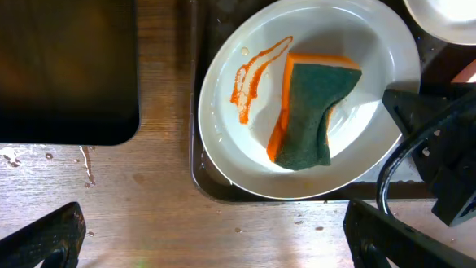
**Question:** To move the sponge toward the middle of the image, do I slide it right or left?
A. left
B. right
**Answer:** A

**Question:** If you push the sponge toward the centre of the photo, on which side of it are you, left or right?
A. right
B. left
**Answer:** A

